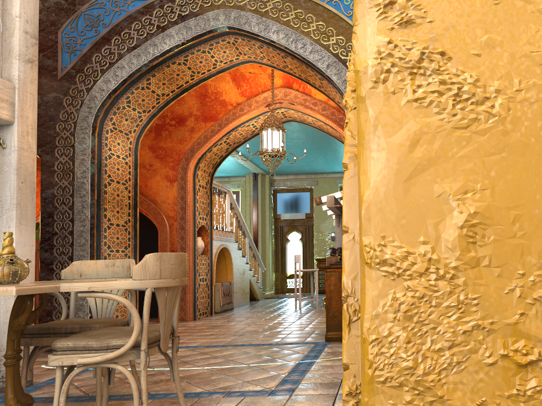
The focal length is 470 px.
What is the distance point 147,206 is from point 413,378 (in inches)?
408

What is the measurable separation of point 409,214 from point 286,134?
12118 mm

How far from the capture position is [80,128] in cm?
734

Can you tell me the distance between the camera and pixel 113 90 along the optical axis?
7.40m

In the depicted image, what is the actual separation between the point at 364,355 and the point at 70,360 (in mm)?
2825

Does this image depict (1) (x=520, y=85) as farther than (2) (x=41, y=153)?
No

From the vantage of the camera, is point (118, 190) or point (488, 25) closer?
point (488, 25)

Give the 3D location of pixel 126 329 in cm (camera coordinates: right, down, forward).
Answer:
(-94, 87, 345)

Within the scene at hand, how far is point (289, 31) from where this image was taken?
6794mm

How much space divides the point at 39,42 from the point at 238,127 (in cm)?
380

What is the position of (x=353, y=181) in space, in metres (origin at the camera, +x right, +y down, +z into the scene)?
(0.12, -0.03, 0.71)

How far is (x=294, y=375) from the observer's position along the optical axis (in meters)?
4.48

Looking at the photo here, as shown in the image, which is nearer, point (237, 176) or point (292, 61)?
point (292, 61)

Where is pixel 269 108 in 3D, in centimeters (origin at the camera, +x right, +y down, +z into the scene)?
(-2, -177, 929)

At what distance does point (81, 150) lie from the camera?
23.9ft

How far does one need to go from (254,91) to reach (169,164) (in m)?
2.32

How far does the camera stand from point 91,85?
7490 millimetres

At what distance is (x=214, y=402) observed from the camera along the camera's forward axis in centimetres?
380

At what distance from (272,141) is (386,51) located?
8394 mm

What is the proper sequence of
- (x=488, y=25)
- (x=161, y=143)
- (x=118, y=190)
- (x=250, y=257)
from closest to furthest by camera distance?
(x=488, y=25)
(x=118, y=190)
(x=161, y=143)
(x=250, y=257)

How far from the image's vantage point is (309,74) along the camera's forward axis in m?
7.31

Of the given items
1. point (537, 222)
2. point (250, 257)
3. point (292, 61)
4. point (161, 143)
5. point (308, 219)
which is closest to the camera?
point (537, 222)

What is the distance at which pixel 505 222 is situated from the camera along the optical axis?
549 mm
